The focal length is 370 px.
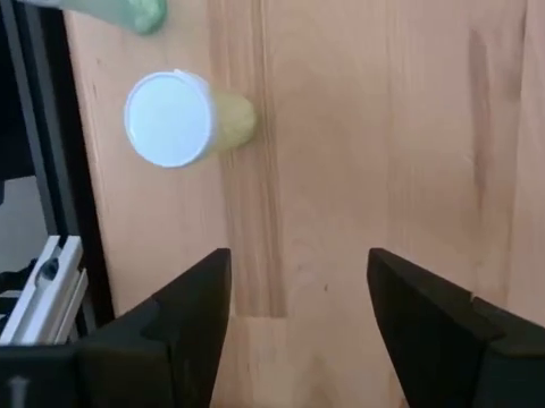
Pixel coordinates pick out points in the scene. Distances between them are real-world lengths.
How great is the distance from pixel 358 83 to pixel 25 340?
17.7cm

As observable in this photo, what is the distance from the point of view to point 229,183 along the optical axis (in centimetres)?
16.4

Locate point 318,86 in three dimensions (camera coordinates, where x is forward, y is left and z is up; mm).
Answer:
(148, -18, 47)

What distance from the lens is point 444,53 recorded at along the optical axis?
0.14 meters

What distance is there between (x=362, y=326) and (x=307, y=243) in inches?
1.79

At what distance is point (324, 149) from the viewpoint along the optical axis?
0.15 m

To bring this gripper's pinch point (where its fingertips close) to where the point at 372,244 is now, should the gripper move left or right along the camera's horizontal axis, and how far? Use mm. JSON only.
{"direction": "right", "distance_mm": 32}

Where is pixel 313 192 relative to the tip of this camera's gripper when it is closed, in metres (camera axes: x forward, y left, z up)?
(0.047, -0.007, 0.024)

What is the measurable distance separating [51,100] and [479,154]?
18.8cm

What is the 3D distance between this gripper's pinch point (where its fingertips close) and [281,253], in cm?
5.6

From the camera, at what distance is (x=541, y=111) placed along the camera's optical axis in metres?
0.13

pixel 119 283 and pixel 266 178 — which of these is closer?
pixel 266 178

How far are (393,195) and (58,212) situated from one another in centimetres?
16.1

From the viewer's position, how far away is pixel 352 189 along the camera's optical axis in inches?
6.01

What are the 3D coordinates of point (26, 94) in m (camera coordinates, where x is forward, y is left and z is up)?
(0.171, 0.115, 0.051)

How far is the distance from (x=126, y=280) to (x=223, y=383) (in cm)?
7.2

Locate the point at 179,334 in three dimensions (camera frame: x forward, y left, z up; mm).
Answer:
(63, 16, -23)

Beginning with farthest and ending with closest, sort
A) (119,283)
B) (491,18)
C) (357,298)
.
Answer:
(119,283) → (357,298) → (491,18)

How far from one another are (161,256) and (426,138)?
0.13 metres

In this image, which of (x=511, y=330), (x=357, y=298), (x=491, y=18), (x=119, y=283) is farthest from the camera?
(x=119, y=283)

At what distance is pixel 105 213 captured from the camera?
181 mm

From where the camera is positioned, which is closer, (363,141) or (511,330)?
(511,330)

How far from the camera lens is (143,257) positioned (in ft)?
0.59

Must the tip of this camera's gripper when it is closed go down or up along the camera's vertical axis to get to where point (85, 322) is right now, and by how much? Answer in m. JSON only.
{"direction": "down", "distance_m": 0.044}

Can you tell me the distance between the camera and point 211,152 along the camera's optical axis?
0.358 feet

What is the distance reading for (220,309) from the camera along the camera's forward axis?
0.09 m

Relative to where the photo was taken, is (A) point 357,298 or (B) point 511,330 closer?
(B) point 511,330
